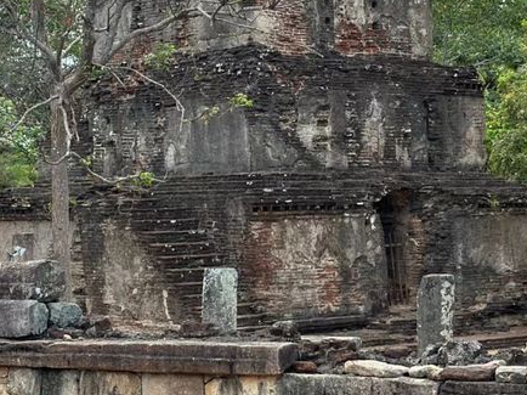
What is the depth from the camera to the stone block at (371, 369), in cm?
586.3
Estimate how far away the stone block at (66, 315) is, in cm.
691.8
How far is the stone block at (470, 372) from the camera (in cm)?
554.3
